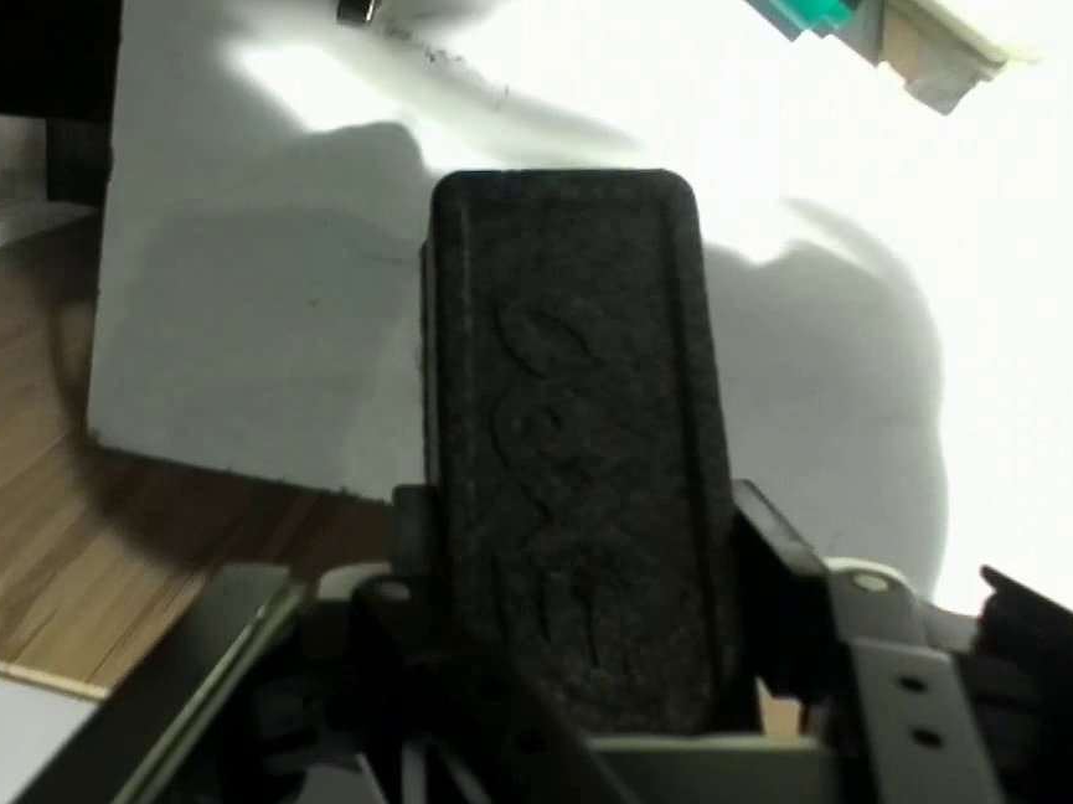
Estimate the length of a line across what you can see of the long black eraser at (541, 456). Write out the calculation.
True span ≈ 5.1 cm
Edge pixels: (427, 468), (724, 439)
Apparent span = √((724 - 427)² + (468 - 439)²) = 298 px
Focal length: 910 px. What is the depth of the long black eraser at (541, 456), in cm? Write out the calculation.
Distance = focal length × true span / apparent span = 910 × 5.1 / 298 = 15.6 cm
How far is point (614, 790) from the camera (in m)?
0.078
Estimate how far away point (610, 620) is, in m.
0.144
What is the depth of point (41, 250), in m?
1.062
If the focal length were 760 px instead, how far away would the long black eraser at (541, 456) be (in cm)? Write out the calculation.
Distance = focal length × true span / apparent span = 760 × 5.1 / 298 = 13.0 cm
